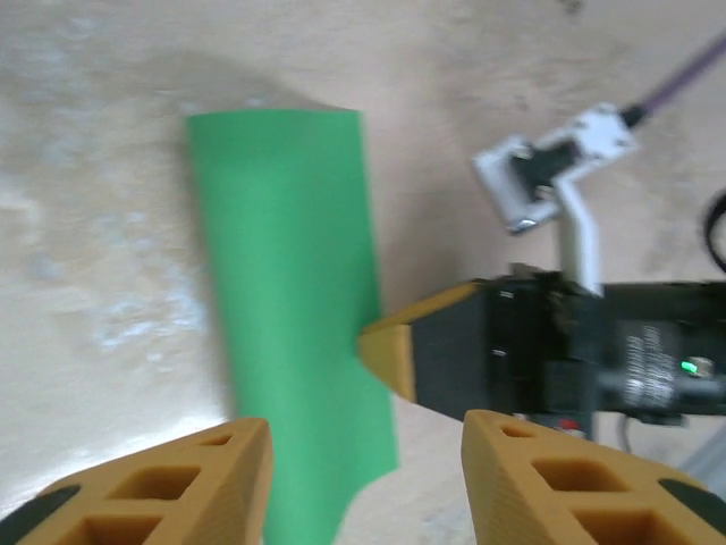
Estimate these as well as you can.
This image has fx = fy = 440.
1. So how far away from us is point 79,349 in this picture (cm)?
around 16.2cm
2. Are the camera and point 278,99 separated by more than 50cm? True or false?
false
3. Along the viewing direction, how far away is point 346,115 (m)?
around 0.202m
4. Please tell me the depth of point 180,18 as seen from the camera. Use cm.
around 16.1cm
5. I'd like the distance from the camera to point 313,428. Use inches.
around 8.2in
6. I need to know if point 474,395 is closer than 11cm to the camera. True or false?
false
